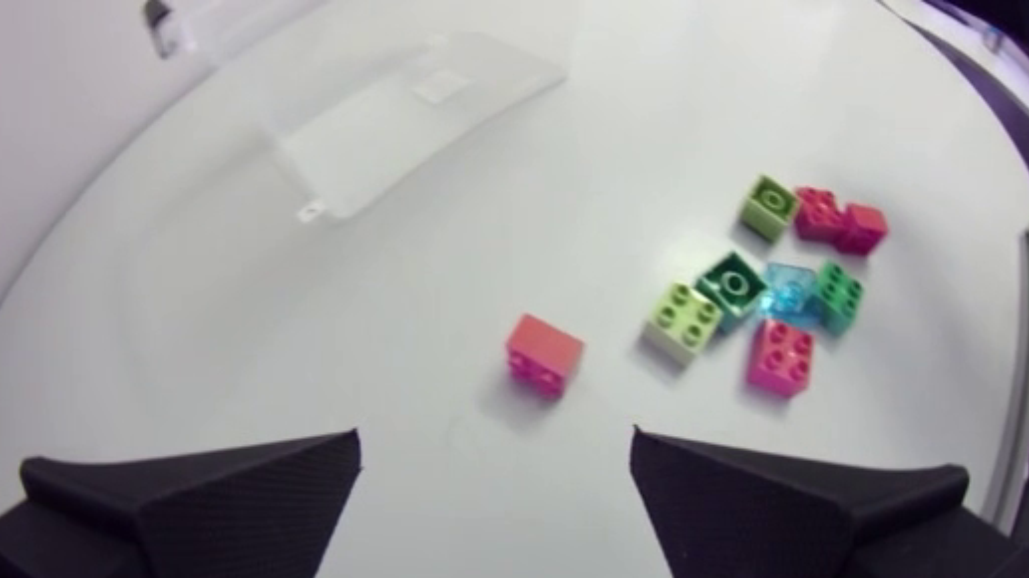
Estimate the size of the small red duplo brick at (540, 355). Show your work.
Physical size ≈ 3.2 cm
Endpoints: (510, 339), (571, 372)
Apparent size = sqrt((571 - 510)^2 + (372 - 339)^2) = 69 px
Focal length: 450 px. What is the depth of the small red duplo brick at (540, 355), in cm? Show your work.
Depth = focal length * physical size / apparent size = 450 * 3.2 / 69 = 20.9 cm
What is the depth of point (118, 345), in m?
0.273
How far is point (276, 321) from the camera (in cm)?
26.2
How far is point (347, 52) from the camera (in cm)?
37.4
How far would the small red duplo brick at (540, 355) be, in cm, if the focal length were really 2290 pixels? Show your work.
Depth = focal length * physical size / apparent size = 2290 * 3.2 / 69 = 106.2 cm
